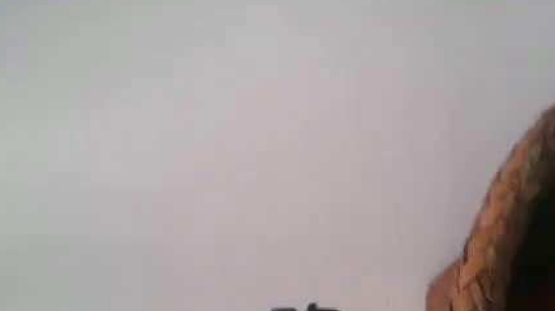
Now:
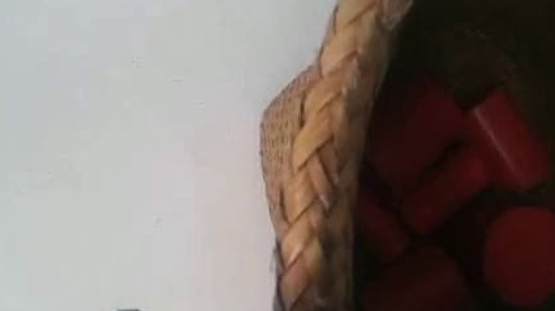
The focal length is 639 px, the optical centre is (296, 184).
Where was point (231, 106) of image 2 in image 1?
[402, 277]
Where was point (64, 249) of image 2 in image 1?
out of view
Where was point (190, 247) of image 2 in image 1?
out of view
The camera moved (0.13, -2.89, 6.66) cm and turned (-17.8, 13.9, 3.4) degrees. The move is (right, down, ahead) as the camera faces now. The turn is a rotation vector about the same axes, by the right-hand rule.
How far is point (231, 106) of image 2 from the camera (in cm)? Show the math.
In image 1: (402, 277)
Lens distortion: small
With the camera's turn undone = (402, 277) rotated by (17.8, -13.9, -3.4) degrees = (244, 74)
Parallax in y = 74 - 106 = -32 px
Pixels from centre = 74 - 184 = -110 px
Depth = (focal length * move down - pixels from centre * move ahead) / parallax = (639 * (-2.89) - (-110) * 6.66) / (-32) = (-1846.71 - (-732.6)) / (-32) = -1114.11 / (-32) = 34.8 cm
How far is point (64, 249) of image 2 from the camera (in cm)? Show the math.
In image 1: out of view, so can't triangulate
Depth: about 32.8 cm
